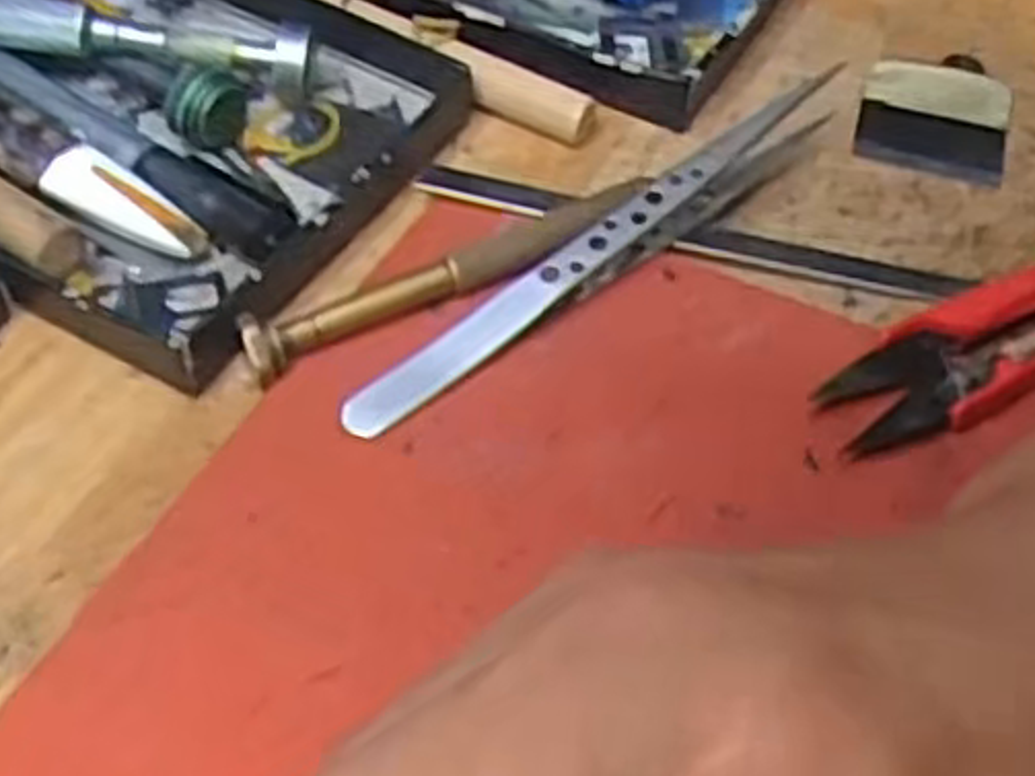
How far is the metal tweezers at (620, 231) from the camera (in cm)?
28.0
